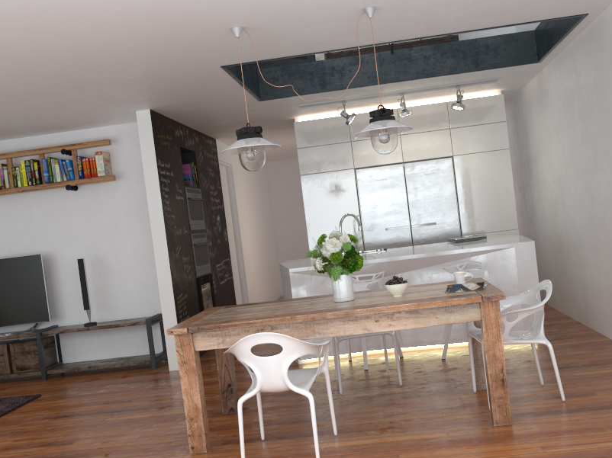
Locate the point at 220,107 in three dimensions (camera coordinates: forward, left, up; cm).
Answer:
(679, 85, 121)

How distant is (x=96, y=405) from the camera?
17.8 feet

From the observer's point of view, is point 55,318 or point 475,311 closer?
point 475,311

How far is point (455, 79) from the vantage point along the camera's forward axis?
22.2ft

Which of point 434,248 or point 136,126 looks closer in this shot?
point 434,248

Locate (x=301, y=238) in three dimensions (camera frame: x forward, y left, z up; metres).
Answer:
(12.52, 0.09, -0.19)

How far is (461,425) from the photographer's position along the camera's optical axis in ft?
12.4

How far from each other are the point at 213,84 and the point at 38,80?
1.39m

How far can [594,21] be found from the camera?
5.07m

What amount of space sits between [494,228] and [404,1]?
4.05 meters

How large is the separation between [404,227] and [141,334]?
10.2 ft

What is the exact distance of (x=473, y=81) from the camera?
6929 mm

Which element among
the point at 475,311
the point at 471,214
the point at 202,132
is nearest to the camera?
the point at 475,311

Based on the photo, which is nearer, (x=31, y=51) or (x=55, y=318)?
(x=31, y=51)

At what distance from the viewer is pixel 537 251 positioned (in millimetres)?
7902

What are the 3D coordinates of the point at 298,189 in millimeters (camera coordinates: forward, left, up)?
(12509, 131, 729)

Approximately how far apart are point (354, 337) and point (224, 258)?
13.4 feet

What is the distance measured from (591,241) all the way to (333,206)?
301 cm

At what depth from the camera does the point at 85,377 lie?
22.1 feet

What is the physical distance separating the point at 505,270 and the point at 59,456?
12.3 ft

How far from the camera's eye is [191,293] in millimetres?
7045

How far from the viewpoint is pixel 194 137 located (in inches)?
313

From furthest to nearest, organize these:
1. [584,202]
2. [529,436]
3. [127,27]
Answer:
[584,202] → [127,27] → [529,436]
